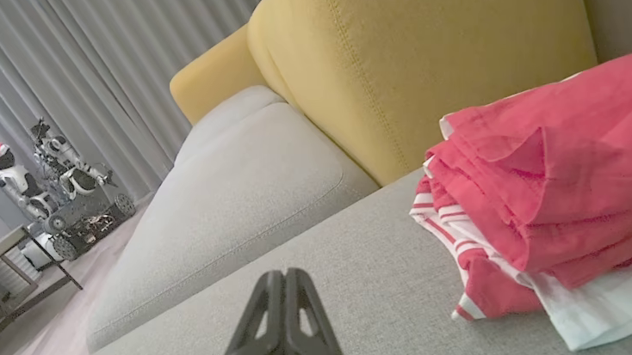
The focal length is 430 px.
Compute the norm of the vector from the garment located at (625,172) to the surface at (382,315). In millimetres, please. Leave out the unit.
148
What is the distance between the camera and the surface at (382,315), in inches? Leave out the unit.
10.4
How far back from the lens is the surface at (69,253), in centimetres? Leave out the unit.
307.0
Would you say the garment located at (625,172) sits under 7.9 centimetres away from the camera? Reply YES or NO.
NO
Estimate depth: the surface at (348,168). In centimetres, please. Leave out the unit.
70.9
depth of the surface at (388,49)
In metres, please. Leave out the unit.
0.549
